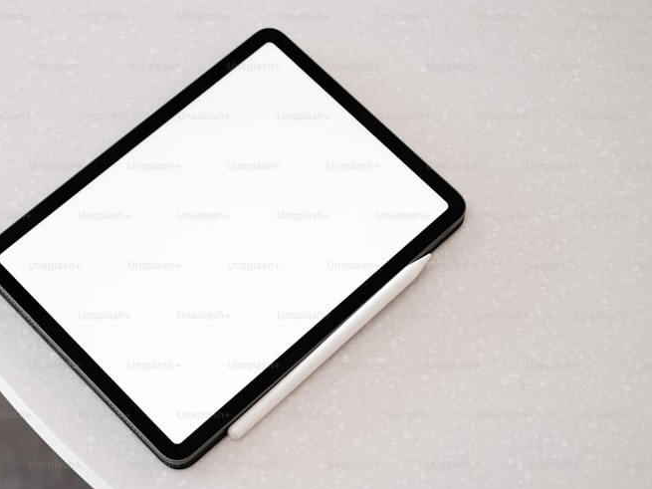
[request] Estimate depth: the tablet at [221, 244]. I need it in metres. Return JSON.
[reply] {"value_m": 0.869}
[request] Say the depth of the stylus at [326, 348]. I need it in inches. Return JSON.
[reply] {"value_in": 33.3}
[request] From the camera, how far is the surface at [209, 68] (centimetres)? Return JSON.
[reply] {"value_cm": 92.1}
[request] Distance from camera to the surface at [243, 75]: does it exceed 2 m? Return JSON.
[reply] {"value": false}
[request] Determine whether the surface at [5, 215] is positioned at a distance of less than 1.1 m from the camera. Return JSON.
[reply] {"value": true}
